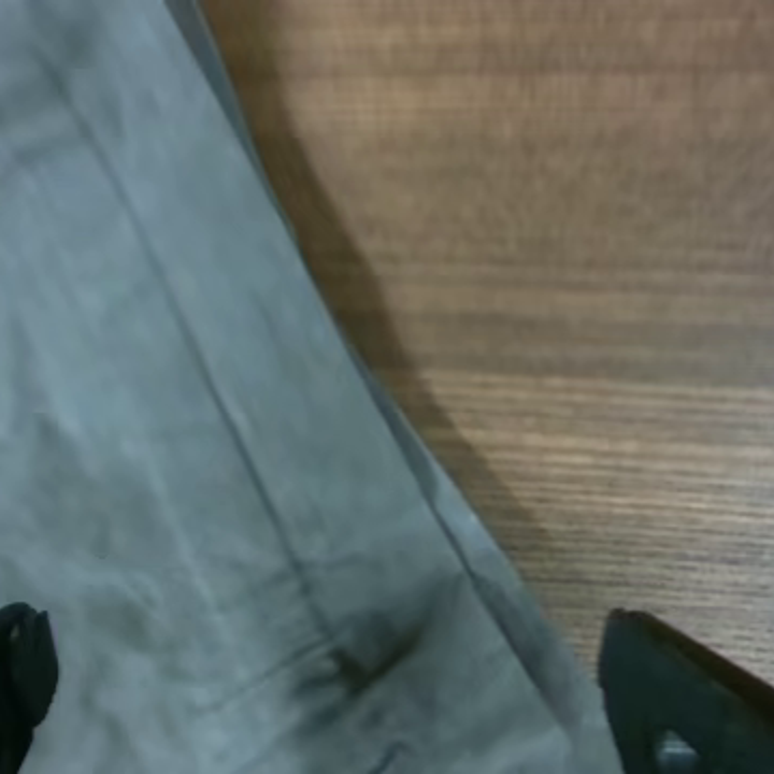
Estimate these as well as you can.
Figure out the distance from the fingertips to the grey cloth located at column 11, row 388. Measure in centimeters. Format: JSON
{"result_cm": 10.9}
